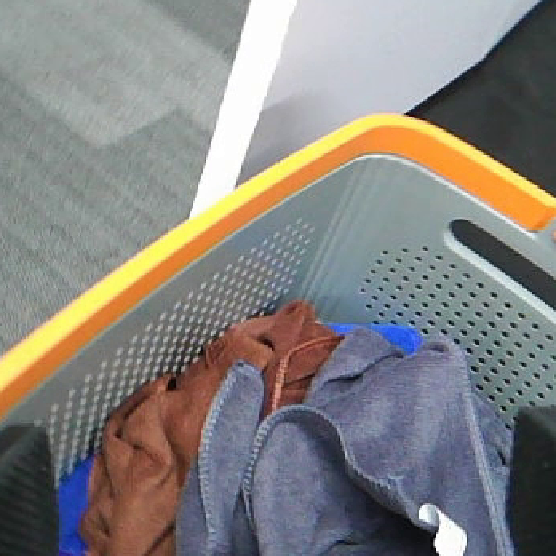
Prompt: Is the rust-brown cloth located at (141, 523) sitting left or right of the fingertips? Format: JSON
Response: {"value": "left"}

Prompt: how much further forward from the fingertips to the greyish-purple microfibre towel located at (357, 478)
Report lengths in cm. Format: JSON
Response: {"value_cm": 21.5}

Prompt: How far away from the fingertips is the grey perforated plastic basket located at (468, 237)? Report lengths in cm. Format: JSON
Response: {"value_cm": 41.1}

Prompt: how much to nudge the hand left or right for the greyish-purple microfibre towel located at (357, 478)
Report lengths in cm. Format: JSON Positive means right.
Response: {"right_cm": 4.3}

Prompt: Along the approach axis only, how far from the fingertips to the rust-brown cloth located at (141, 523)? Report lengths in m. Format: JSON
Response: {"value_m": 0.215}

